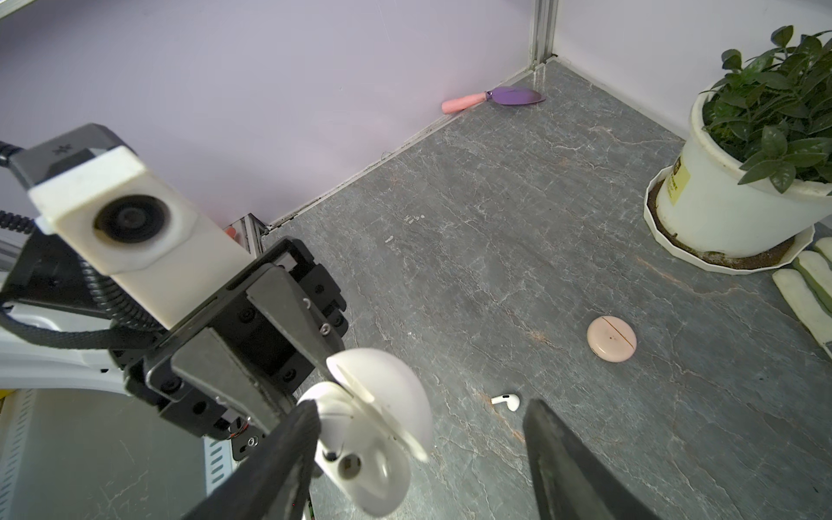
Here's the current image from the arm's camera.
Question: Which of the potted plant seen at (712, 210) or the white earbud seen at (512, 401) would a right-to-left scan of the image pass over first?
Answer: the potted plant

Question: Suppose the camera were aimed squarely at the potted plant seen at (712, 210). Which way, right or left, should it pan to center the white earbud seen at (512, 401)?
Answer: left

